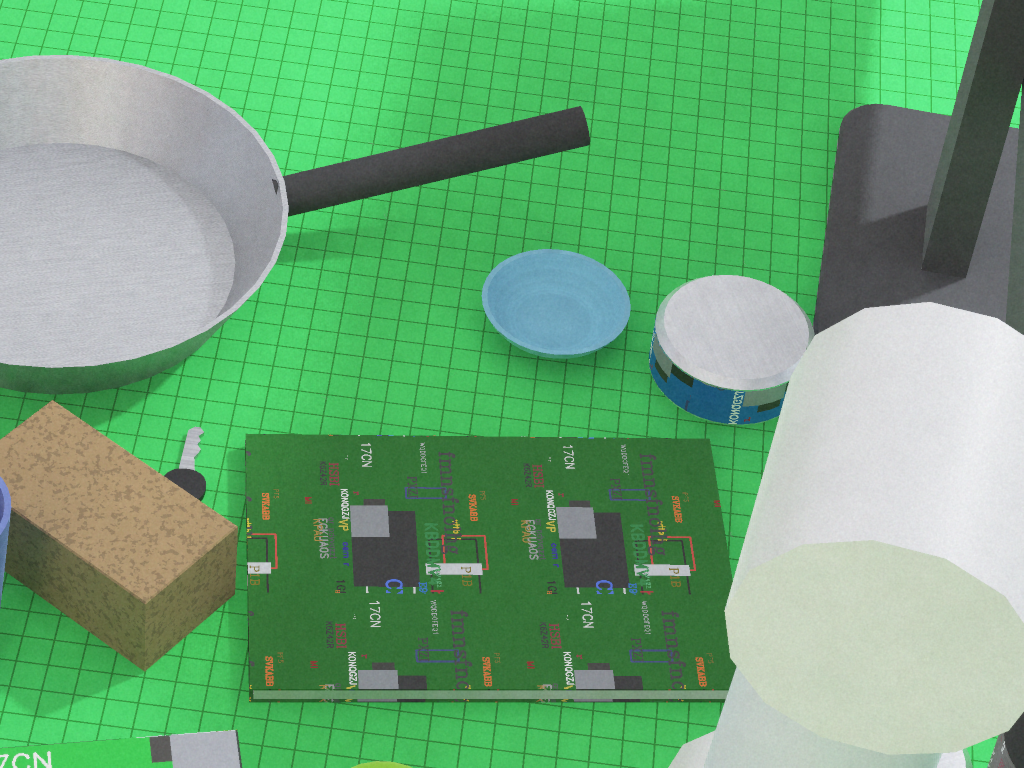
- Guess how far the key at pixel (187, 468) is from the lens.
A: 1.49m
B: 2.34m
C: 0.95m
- A
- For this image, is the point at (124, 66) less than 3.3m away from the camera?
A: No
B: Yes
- B
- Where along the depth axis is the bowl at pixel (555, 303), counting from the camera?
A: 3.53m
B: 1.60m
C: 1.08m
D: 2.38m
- B
